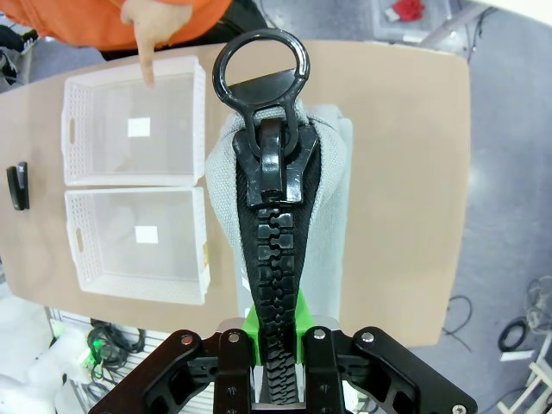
Taking point <266, 316> as the closer one, how much farther is point <137, 274>?
[1] 33 cm
[2] 77 cm
[3] 22 cm
[4] 51 cm
4
depth from camera for point <116, 344>
[1] 56 cm
[2] 81 cm
2
camera to point <478, 274> distance pls
[1] 143 cm
[2] 75 cm
1
Given point <517, 246> and point <30, 343>, return the one closer to the camera.
[1] point <30, 343>
[2] point <517, 246>
1
How far is point <15, 110> from where the picture was taken?
[1] 112 cm
[2] 57 cm
[3] 80 cm
[4] 158 cm
2
Point <517, 246> to point <478, 274>, how far?
[1] 15 cm
[2] 29 cm
2
